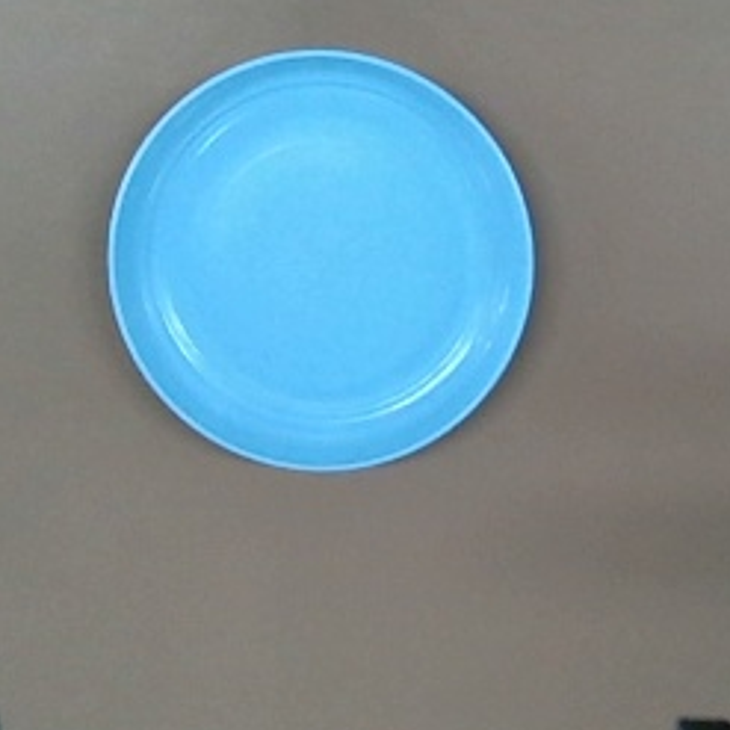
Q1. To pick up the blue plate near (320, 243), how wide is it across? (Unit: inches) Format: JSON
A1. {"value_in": 7.9}

